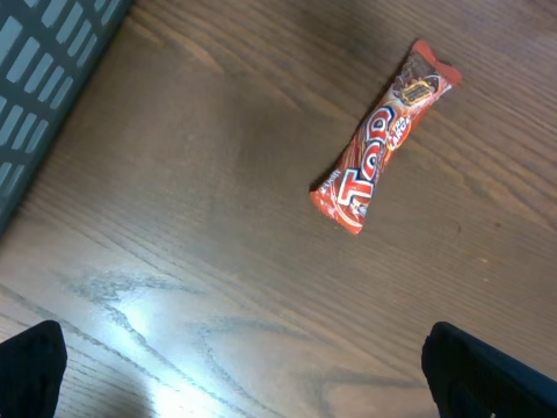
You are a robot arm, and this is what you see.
Looking down from my wrist, is the orange packet near (427, 79) off to my left?
No.

How far forward until the jaws are level with the orange packet near (427, 79)? Report lengths in metres.
0.278 meters.

As the gripper's camera sees it, which way, up or down, to aim at the orange packet near (427, 79)?
Up in the wrist-cam view.

